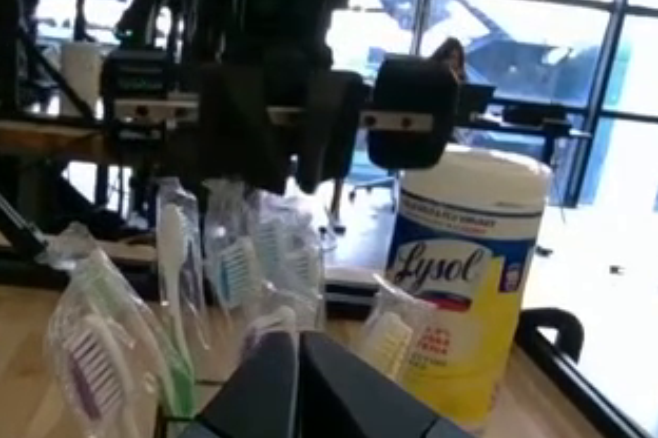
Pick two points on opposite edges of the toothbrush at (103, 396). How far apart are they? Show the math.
Real size ≈ 1.9 cm
Opposite edges: (73, 410), (133, 383)
Size in pixels = √((133 − 73)² + (410 − 383)²) = 66 px
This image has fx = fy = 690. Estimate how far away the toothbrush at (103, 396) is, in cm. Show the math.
Depth = focal length × real size ÷ size in pixels = 690 × 1.9 ÷ 66 = 19.9 cm
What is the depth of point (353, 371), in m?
0.090
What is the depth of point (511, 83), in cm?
445.6
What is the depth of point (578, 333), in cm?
70.5
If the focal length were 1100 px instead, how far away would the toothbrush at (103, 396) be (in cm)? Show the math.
Depth = focal length × real size ÷ size in pixels = 1100 × 1.9 ÷ 66 = 31.7 cm
